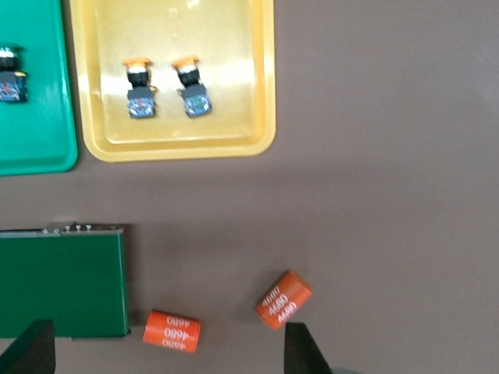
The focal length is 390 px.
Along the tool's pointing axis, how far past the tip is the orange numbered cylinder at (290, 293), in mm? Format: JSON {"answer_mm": 393}
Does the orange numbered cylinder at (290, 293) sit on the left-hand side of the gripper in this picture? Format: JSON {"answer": false}
